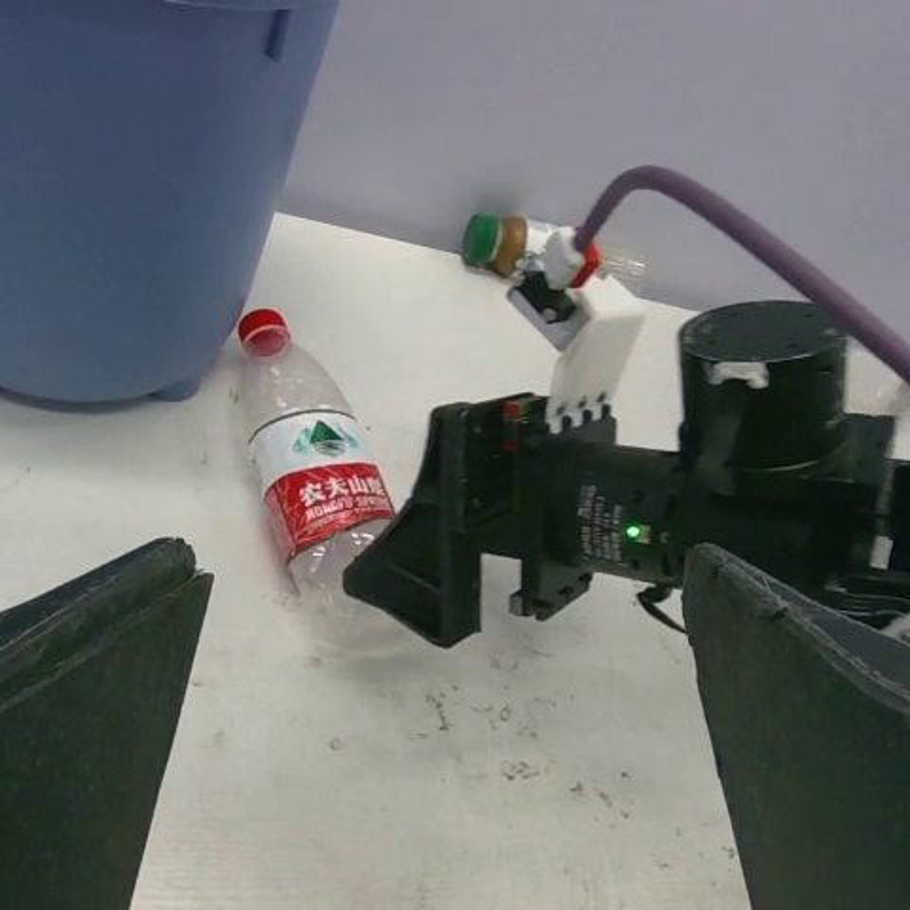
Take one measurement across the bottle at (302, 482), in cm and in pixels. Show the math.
Real size ≈ 6.4 cm
Endpoints: (265, 494), (373, 461)
Size in pixels = √((373 − 265)² + (494 − 461)²) = 113 px
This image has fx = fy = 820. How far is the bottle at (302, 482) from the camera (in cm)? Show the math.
Depth = focal length × real size / size in pixels = 820 × 6.4 / 113 = 46.4 cm
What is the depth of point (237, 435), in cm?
52.3
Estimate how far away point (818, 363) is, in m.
0.261
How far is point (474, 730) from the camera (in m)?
0.449
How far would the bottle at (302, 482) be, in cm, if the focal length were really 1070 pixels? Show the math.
Depth = focal length × real size / size in pixels = 1070 × 6.4 / 113 = 60.6 cm
